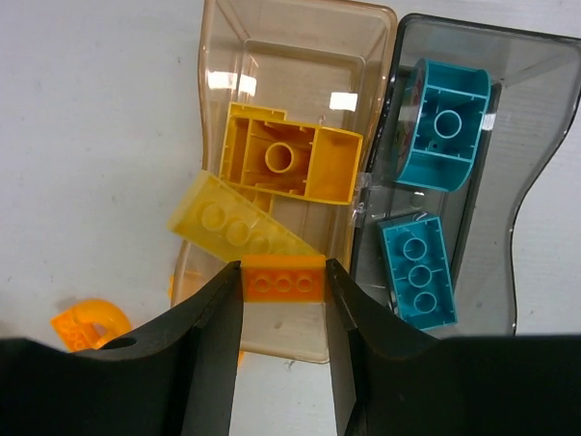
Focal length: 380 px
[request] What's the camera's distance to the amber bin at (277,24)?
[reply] 19.1 cm
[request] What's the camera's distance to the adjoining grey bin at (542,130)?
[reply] 21.7 cm
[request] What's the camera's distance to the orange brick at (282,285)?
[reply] 14.2 cm
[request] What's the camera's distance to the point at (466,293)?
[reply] 23.5 cm
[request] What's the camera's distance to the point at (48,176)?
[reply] 23.9 cm
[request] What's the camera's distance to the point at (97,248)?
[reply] 24.5 cm
